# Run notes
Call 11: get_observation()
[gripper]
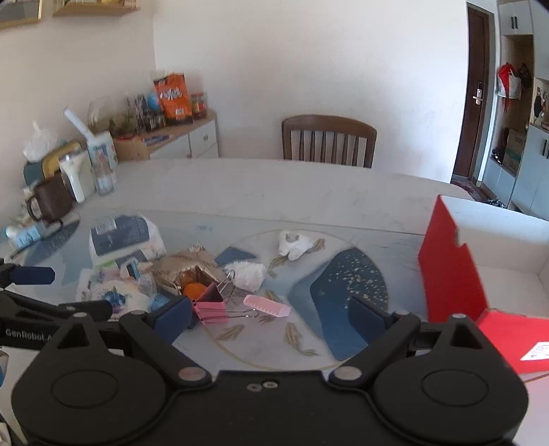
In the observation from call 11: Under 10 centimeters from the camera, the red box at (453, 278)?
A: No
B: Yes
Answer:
A: No
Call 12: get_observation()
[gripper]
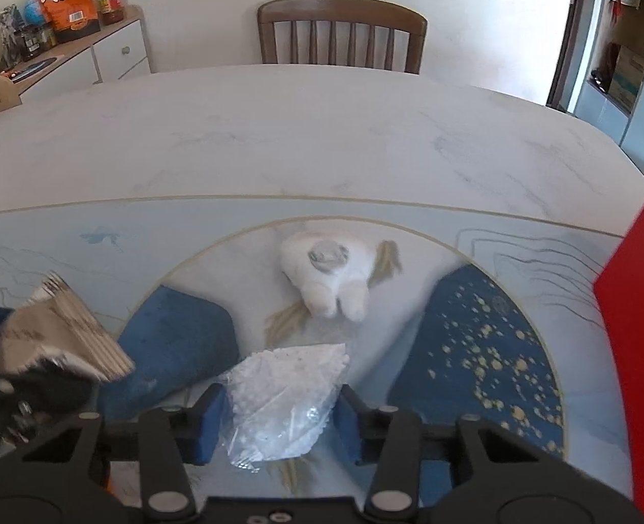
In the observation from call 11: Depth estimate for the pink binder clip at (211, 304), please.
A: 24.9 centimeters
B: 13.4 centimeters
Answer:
A: 24.9 centimeters
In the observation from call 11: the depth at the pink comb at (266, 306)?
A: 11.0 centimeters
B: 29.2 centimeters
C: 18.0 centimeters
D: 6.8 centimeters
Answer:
B: 29.2 centimeters
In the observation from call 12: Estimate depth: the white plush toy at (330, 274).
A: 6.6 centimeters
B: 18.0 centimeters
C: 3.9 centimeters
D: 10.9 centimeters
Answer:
B: 18.0 centimeters
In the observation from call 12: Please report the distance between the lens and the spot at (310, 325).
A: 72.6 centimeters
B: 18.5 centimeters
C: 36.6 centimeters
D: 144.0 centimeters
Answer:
B: 18.5 centimeters
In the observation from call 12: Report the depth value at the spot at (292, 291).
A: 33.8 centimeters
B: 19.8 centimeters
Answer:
B: 19.8 centimeters
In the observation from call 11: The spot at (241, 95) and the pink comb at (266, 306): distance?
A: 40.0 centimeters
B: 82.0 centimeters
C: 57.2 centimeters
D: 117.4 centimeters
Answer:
D: 117.4 centimeters
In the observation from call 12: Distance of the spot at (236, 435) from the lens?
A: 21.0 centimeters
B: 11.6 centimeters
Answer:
B: 11.6 centimeters
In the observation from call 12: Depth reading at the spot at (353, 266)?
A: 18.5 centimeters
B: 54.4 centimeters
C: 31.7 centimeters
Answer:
A: 18.5 centimeters
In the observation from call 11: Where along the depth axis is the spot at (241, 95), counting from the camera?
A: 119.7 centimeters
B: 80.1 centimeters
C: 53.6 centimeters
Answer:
A: 119.7 centimeters
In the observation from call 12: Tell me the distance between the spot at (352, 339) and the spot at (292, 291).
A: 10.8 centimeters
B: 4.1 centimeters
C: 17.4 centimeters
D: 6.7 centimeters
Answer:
B: 4.1 centimeters
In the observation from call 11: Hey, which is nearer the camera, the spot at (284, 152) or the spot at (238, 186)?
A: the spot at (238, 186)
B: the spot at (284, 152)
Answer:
A: the spot at (238, 186)
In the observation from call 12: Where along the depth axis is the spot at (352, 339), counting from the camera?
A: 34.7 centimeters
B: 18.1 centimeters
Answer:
B: 18.1 centimeters
